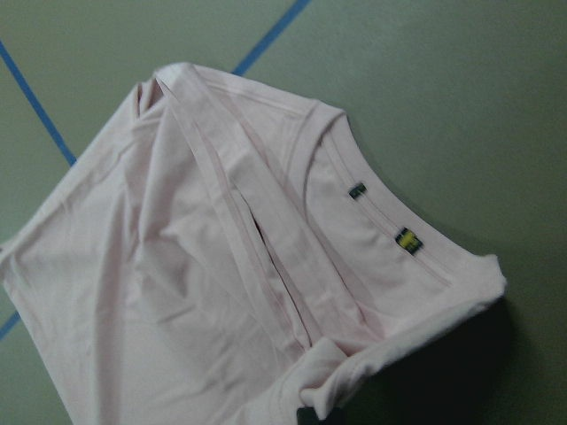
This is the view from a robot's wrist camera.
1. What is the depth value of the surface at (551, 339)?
It's about 25.2 cm away.
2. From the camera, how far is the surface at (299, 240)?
About 31.0 cm from the camera.
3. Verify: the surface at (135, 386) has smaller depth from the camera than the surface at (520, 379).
no
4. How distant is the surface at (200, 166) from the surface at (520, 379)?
It's about 27.7 cm.
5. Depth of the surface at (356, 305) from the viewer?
Roughly 29.3 cm.
